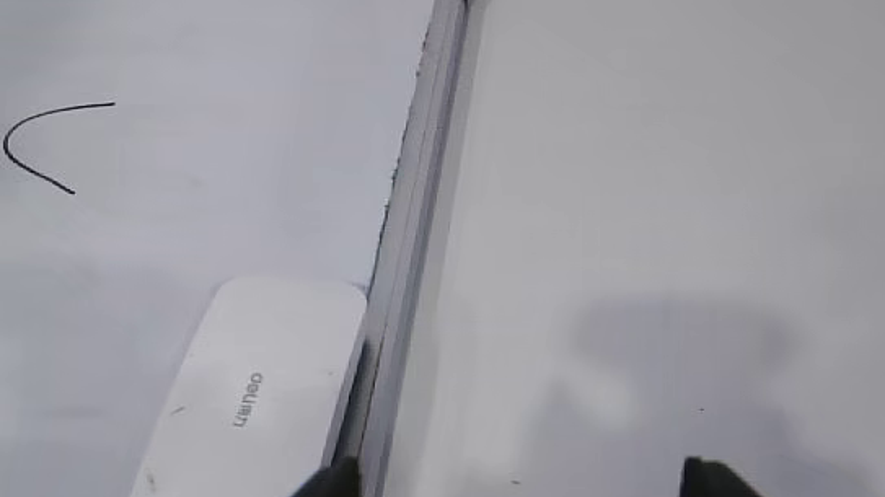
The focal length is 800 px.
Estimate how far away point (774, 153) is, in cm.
45.1
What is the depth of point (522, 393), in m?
0.357
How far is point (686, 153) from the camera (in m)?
0.448
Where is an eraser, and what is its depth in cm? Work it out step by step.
Pixel: (242, 429)
Opposite edges: (165, 401), (319, 459)
Apparent size = sqrt((319 - 165)^2 + (459 - 401)^2) = 165 px
Actual size ≈ 6.2 cm
Depth = focal length * actual size / apparent size = 800 * 6.2 / 165 = 30.1 cm
